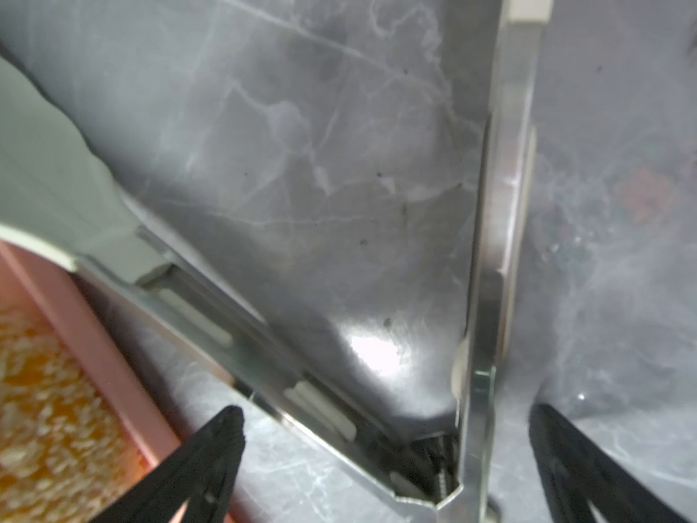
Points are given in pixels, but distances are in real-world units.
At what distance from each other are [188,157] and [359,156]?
50 mm

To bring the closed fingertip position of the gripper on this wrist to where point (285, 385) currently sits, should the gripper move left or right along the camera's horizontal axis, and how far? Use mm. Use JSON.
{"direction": "left", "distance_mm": 29}

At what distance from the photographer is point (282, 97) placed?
8.0 centimetres

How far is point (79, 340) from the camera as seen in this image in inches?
4.10

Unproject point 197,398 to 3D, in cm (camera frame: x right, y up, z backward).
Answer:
(-5.5, -4.7, -11.9)

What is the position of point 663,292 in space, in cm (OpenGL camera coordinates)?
(8.9, -0.8, -7.3)

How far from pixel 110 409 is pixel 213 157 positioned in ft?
0.272

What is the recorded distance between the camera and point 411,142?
0.249 ft

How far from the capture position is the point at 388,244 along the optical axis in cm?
8.6

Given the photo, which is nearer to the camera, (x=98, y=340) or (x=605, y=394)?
(x=605, y=394)

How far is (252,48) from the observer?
7.8 centimetres

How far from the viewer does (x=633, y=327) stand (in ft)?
0.254

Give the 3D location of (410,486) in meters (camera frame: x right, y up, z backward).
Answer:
(0.020, -0.066, -0.093)

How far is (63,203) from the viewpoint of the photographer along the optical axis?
0.085 metres

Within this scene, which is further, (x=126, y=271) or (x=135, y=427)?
(x=135, y=427)

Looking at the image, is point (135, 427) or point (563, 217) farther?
point (135, 427)

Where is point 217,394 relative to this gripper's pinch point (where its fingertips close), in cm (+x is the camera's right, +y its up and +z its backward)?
(-5.9, 0.2, -2.2)

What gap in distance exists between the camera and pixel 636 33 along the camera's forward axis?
2.28 inches

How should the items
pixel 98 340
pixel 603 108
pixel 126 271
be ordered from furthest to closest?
pixel 98 340 > pixel 126 271 > pixel 603 108

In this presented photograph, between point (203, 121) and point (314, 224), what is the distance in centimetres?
4.0

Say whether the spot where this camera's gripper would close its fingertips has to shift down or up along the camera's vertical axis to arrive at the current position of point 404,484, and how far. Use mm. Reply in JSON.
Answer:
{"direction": "down", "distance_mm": 18}

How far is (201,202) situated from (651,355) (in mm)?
143

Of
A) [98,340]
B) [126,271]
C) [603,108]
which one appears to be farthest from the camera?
[98,340]

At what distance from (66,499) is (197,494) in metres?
0.033

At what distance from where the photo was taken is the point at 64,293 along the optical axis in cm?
10.5

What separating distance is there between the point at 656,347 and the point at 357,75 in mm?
113

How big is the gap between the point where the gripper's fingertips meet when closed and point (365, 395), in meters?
0.011
